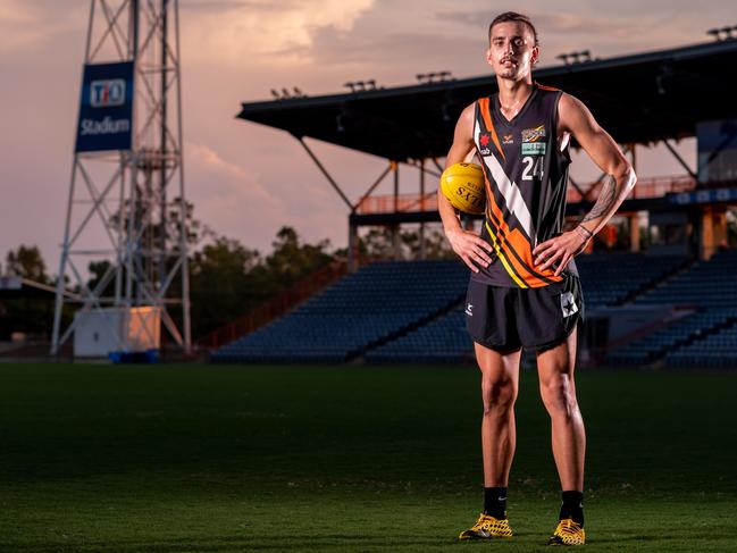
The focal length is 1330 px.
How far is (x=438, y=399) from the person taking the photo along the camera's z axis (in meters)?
23.3

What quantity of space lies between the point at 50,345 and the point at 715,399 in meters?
44.0

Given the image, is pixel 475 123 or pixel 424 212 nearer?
pixel 475 123

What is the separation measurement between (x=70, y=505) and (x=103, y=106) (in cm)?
5053

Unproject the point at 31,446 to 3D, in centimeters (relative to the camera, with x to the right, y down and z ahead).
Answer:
(-332, 168, 1307)

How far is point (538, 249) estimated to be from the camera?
664 centimetres

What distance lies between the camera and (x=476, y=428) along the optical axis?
1619 cm

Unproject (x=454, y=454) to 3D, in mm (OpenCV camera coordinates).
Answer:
(820, 1694, 12609)

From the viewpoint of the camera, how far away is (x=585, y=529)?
723cm

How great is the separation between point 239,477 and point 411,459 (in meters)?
2.23

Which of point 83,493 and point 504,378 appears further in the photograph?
point 83,493

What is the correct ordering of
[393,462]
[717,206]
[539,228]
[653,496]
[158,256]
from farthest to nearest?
[158,256]
[717,206]
[393,462]
[653,496]
[539,228]

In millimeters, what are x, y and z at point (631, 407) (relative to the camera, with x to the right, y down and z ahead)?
(4169, 2067, 21000)

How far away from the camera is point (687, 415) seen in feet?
62.4

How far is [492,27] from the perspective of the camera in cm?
671

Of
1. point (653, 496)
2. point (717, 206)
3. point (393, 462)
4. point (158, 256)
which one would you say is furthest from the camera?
point (158, 256)

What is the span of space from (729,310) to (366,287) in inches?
706

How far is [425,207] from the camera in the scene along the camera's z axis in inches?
2224

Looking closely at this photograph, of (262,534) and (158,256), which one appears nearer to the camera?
(262,534)

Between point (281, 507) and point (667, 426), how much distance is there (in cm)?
935

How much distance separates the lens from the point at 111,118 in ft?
187

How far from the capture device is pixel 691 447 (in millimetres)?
13398

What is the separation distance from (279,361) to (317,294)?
8.32 m
